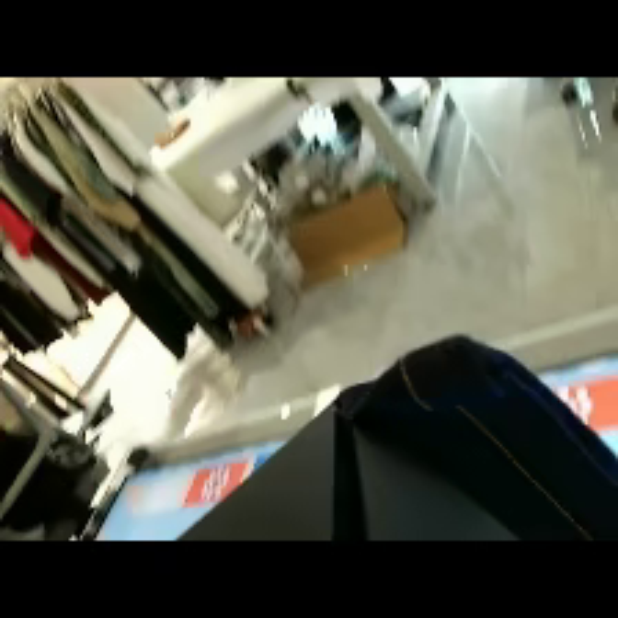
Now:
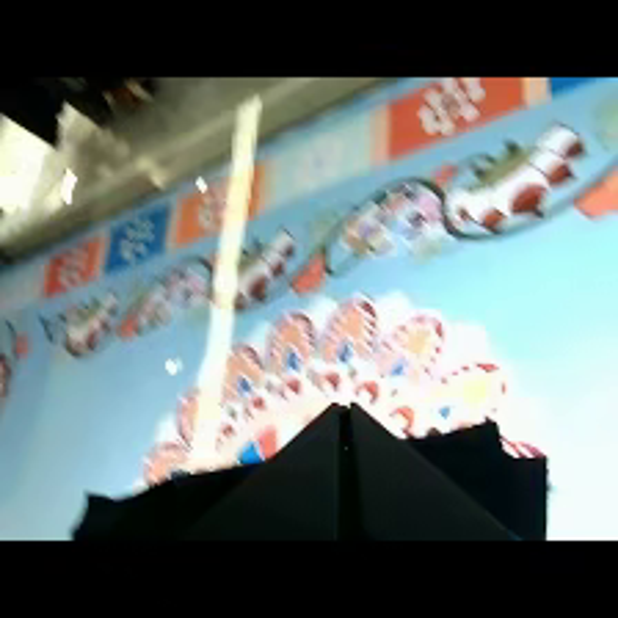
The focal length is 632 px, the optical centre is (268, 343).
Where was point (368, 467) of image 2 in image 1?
on the gripper
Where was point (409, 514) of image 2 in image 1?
on the gripper
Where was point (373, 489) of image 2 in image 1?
on the gripper
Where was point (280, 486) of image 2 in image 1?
on the gripper
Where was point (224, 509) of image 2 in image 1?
on the gripper
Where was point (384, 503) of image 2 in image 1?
on the gripper
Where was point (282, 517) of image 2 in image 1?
on the gripper
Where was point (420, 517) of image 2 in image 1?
on the gripper
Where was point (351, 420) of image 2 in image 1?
on the gripper
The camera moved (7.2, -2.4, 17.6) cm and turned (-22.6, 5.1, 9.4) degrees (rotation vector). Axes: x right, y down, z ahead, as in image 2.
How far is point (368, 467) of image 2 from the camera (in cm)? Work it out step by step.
Match in image 1: it moves with the camera, so can't triangulate
Depth by eye: about 12.7 cm
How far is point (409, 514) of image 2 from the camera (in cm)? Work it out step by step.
Match in image 1: it moves with the camera, so can't triangulate
Depth by eye: about 10.6 cm
